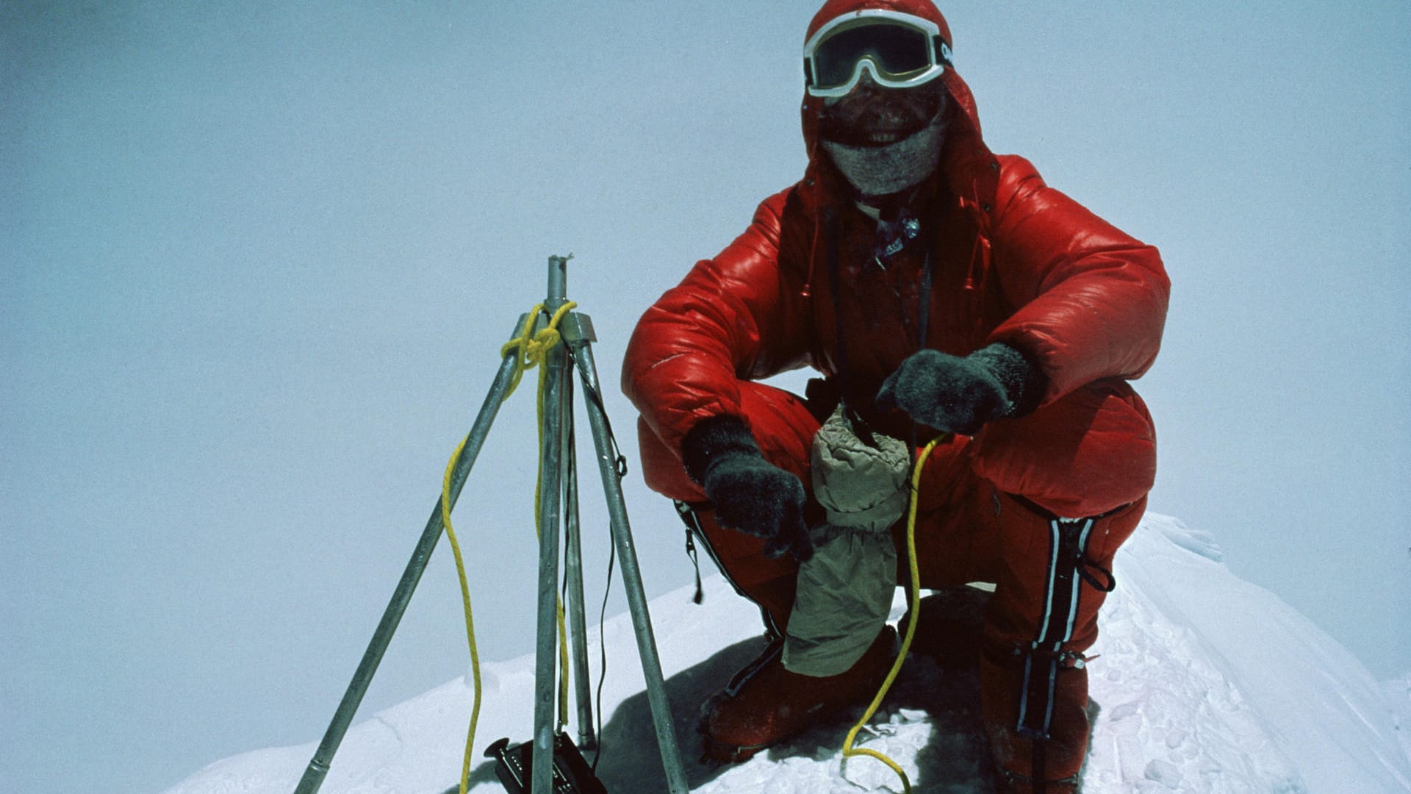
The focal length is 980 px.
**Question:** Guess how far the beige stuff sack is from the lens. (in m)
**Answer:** About 1.30 metres

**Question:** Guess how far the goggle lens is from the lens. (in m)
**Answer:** About 1.34 metres

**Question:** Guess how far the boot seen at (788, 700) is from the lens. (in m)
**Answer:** About 1.41 metres

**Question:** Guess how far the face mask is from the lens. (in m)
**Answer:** About 1.38 metres

